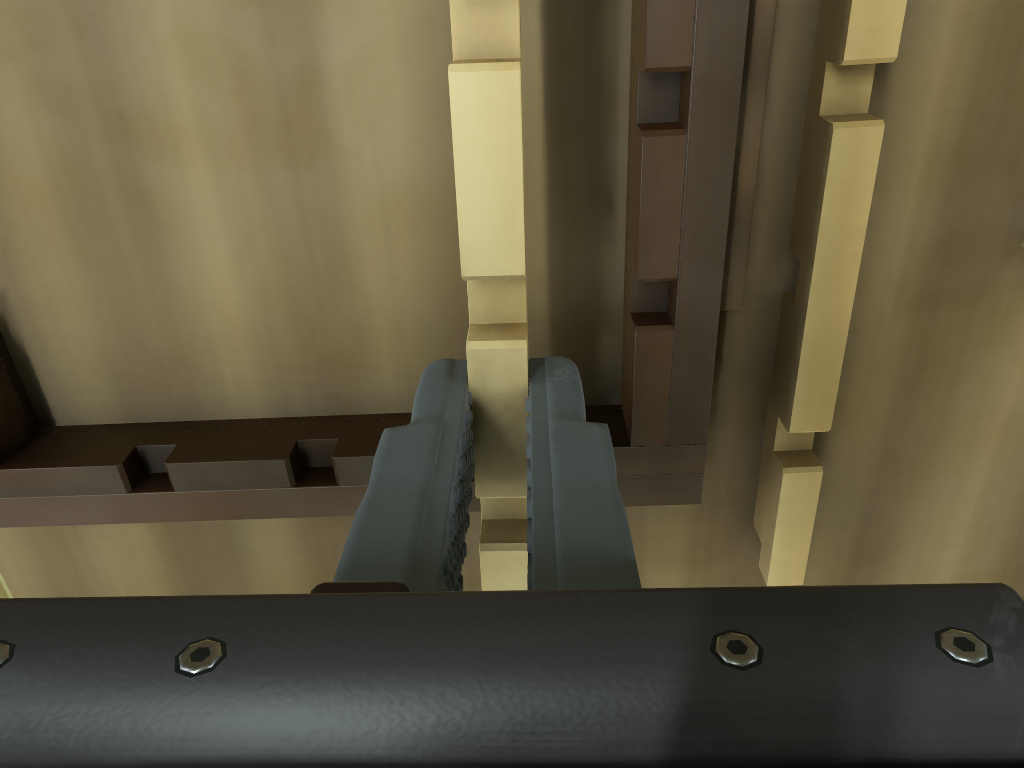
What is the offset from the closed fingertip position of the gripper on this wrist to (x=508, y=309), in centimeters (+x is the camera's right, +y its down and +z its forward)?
(0.1, -1.8, -1.3)

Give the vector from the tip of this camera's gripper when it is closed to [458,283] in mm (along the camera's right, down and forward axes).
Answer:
(-13, -32, 51)

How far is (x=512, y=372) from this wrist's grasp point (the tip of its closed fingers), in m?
0.019

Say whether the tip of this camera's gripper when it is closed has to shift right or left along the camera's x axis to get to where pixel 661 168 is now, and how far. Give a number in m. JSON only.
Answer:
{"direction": "right", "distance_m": 0.038}

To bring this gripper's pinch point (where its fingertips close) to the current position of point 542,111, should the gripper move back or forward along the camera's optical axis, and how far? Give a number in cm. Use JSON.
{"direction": "forward", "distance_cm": 2.7}

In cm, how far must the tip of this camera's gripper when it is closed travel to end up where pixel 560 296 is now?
6.2

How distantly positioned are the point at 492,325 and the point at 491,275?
0.054 feet

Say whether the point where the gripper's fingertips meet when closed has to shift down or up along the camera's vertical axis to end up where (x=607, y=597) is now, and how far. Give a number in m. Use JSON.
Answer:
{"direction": "down", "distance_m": 0.019}

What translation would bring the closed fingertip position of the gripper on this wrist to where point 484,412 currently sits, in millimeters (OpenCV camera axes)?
(-3, 3, -14)

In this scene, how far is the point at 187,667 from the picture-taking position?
0.224ft

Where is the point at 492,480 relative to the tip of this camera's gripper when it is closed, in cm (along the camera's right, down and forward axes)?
(-0.2, 1.8, -0.6)

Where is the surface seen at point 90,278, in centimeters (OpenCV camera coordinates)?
(-12.3, -3.1, 21.4)

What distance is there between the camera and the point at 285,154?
0.197 metres

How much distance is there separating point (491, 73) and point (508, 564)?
4.08 inches

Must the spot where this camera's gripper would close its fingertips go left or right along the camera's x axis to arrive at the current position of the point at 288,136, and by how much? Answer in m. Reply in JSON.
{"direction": "left", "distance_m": 0.057}

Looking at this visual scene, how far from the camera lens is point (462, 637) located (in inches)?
2.79

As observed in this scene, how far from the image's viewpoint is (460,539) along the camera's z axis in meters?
0.122

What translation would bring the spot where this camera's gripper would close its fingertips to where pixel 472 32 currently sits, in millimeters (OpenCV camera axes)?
(-5, -64, -36)

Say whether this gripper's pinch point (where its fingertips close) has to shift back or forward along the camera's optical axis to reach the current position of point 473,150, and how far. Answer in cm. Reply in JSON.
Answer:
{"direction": "back", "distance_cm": 3.7}
